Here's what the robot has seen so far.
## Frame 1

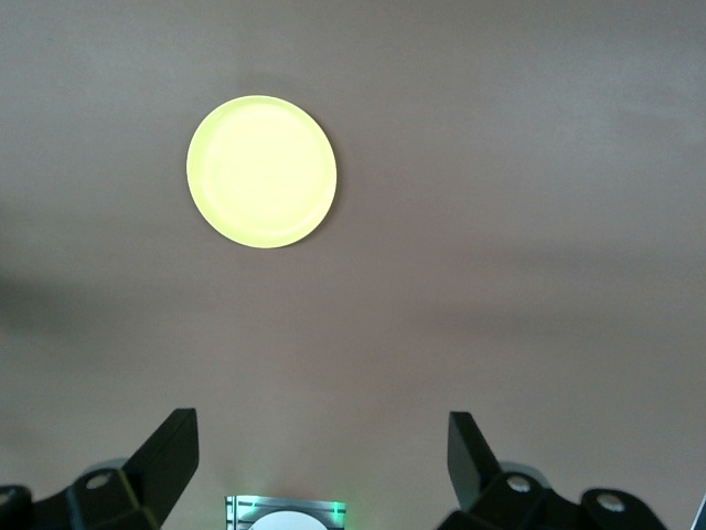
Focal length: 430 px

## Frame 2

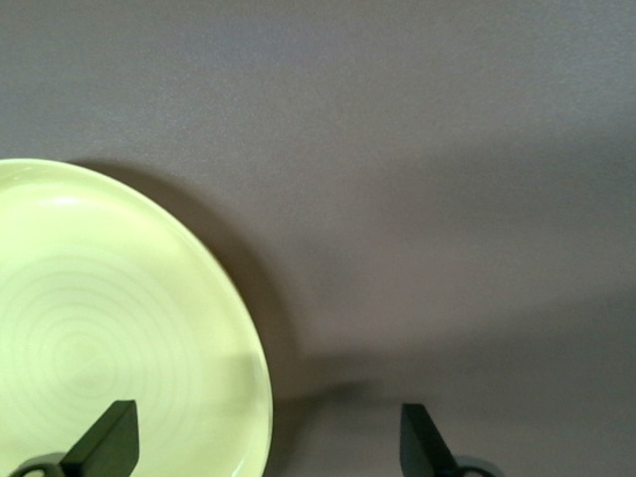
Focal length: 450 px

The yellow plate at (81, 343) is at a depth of 19.0 cm.
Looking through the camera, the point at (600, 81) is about 14.7 cm away.
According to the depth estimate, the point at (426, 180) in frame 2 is 16.1 cm from the camera.
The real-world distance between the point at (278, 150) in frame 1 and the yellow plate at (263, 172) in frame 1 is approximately 3.4 cm.
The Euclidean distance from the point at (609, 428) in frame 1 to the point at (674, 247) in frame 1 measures 28.9 cm.
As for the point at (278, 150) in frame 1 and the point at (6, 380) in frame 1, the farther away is the point at (6, 380) in frame 1.
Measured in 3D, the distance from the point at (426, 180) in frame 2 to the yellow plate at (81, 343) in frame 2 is 15.9 cm.
